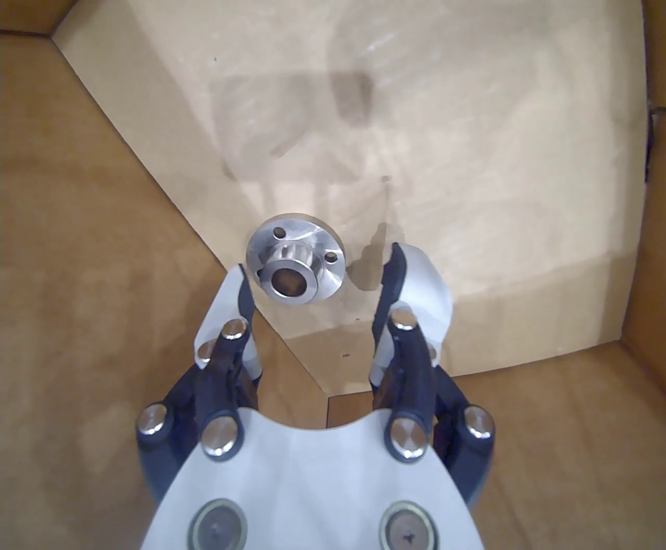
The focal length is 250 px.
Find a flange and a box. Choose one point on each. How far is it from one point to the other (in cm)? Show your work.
Flange: pixel (295, 265), depth ≈ 12.0 cm
Box: pixel (78, 250), depth ≈ 8.7 cm
Gap in the image plane ≈ 7.6 cm
Depth gap = 12.0 - 8.7 = 3.3 cm
Total distance = √(gap in the image plane² + depth gap²) = √(7.6² + 3.3²) = 8.3 cm
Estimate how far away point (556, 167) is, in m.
0.10
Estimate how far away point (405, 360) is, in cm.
7.6
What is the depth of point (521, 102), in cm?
8.9
